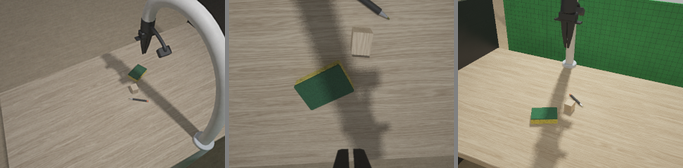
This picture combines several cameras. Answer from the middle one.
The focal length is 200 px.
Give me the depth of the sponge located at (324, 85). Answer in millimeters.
414 millimeters

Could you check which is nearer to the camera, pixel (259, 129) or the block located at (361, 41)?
The block located at (361, 41)

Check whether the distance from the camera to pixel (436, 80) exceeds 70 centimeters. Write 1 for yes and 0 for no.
0

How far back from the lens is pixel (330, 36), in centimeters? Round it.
39 centimeters

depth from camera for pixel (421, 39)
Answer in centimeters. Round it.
40 centimeters

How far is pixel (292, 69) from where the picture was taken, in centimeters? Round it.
43 centimeters

